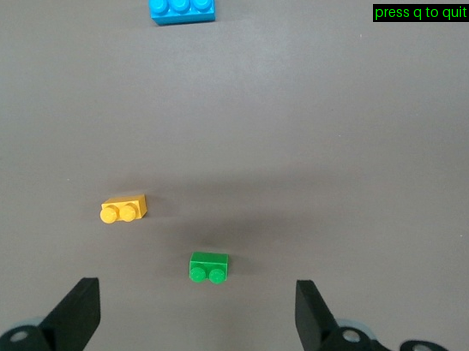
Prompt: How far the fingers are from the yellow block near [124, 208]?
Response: 15.1 inches

